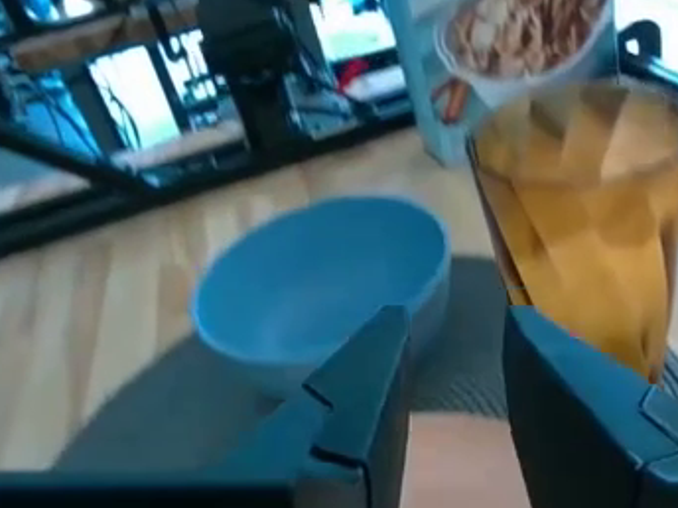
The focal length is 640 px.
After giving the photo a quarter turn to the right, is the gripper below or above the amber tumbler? above
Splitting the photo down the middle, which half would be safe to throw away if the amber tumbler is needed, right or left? left
